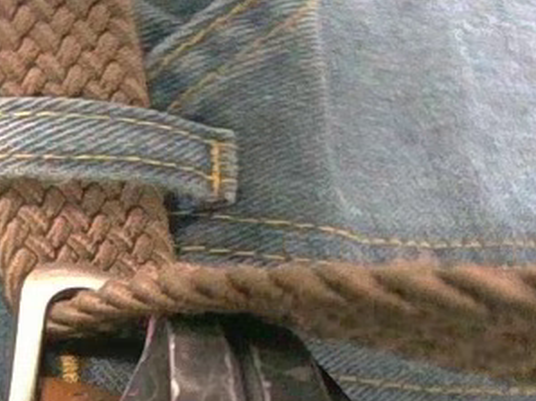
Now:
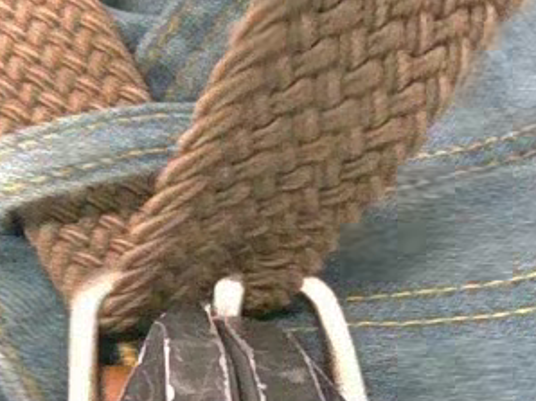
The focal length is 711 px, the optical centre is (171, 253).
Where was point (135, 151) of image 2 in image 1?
[134, 158]
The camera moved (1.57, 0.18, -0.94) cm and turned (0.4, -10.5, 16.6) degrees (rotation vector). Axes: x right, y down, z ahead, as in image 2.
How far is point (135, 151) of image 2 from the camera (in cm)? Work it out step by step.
In image 1: (134, 158)
Lens distortion: small
Without the rotation = (134, 158) rotated by (-0.4, 10.5, -16.6) degrees = (238, 158)
Disparity in x = 238 - 135 = 103 px
Pixels from centre = 238 - 171 = 67 px
Depth = (focal length × move right - pixels from centre × move ahead) / disparity = (711 × 1.57 - 67 × (-0.94)) / 103 = (1116.27 - (-62.98)) / 103 = 1179.25 / 103 = 11.4 cm
